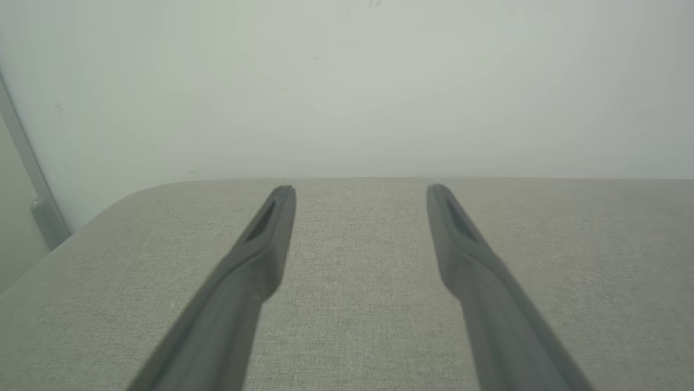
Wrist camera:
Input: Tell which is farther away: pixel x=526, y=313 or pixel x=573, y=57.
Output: pixel x=573, y=57
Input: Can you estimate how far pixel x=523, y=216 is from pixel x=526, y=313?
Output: around 371 mm
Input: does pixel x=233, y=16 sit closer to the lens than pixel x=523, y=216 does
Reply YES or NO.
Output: NO
